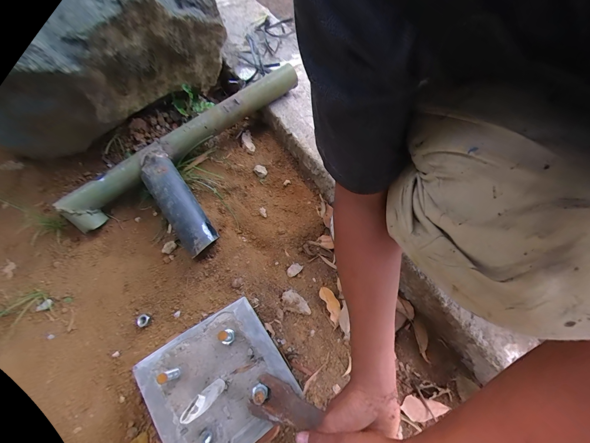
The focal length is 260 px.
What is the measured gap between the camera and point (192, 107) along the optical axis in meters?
0.68

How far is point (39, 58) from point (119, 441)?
24.66 inches

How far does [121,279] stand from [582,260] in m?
0.67

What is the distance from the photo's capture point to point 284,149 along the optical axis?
0.66m

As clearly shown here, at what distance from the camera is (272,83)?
61.0cm

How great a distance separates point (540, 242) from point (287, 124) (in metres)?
0.56

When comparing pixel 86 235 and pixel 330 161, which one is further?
pixel 86 235

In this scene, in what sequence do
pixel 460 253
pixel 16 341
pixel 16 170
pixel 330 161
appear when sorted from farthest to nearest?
pixel 16 170
pixel 16 341
pixel 330 161
pixel 460 253

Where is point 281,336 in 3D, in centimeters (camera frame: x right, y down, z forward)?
(-2.6, 22.4, 51.1)

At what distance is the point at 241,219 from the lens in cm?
61.7

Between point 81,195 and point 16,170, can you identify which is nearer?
point 81,195

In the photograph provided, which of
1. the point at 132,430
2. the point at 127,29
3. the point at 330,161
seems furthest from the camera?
the point at 132,430

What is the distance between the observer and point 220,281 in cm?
55.0

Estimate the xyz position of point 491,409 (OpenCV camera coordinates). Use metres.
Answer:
(0.179, 0.171, 0.239)

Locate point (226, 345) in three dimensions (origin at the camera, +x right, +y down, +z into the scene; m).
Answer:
(-0.116, 0.209, 0.445)

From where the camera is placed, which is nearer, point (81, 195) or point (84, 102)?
point (84, 102)

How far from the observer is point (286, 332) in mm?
518

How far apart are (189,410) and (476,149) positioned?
35.6 cm

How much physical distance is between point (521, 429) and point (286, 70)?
0.69 m

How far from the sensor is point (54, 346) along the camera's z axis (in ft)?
1.64

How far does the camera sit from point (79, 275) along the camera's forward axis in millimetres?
547

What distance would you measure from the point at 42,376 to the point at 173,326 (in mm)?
239

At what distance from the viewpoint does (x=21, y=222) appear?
0.54m
